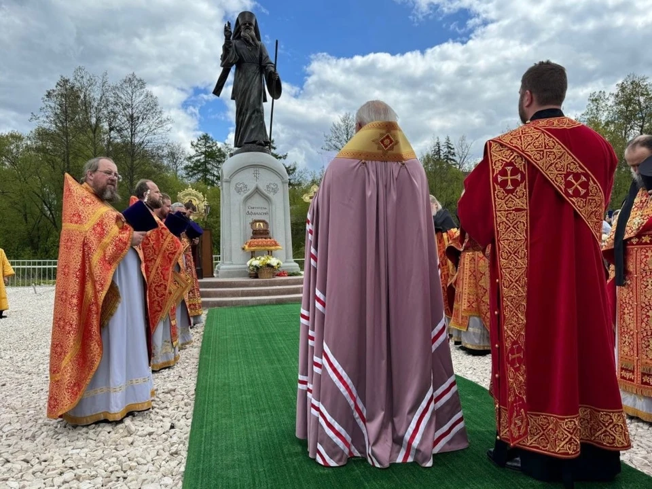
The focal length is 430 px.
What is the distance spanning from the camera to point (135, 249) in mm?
3920

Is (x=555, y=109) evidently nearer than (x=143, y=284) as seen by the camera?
Yes

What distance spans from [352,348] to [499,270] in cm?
97

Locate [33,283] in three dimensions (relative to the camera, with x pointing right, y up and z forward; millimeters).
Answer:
(-12708, -1697, 18812)

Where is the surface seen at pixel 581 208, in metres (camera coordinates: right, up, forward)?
(1.38, 0.20, 2.33)

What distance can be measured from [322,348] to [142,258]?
2.17 m

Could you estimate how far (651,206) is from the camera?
3.44 meters

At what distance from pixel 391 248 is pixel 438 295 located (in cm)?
44

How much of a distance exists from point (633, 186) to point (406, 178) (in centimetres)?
237

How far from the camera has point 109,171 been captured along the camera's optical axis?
12.5 feet

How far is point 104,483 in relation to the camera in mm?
2670

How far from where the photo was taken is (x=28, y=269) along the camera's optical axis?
22.0m

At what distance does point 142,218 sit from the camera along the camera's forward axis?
3.73m

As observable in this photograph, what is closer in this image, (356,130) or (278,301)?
(356,130)

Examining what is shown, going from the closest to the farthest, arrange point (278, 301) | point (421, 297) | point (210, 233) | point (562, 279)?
point (562, 279) → point (421, 297) → point (278, 301) → point (210, 233)

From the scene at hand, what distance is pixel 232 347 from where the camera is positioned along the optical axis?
251 inches

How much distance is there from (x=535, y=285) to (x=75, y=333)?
3357 mm

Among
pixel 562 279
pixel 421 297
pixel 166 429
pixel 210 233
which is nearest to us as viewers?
pixel 562 279

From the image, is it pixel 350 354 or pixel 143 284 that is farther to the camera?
pixel 143 284

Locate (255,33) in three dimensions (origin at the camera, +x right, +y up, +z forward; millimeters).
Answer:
(-2405, 7145, 14664)

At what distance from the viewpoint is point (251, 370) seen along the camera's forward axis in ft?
16.6

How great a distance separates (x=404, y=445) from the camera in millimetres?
2650

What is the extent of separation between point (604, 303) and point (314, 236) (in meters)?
1.74
